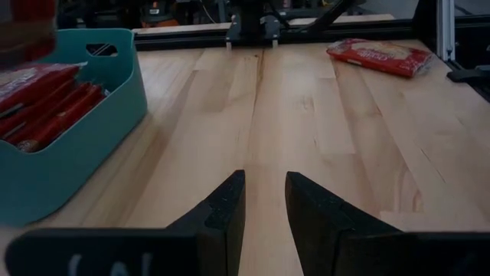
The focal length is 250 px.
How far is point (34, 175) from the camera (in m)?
0.230
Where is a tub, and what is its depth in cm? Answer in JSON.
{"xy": [84, 146], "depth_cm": 27.9}
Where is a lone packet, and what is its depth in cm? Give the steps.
Position in the image: (379, 55)
Endpoints: (329, 46), (424, 65)
Size in pixels = sqrt((424 - 329)^2 + (65 - 46)^2) = 97 px
Actual size: about 16.9 cm
Depth = focal length * actual size / size in pixels = 250 * 16.9 / 97 = 43.6 cm
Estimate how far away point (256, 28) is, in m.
0.561
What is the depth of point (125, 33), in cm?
35.4
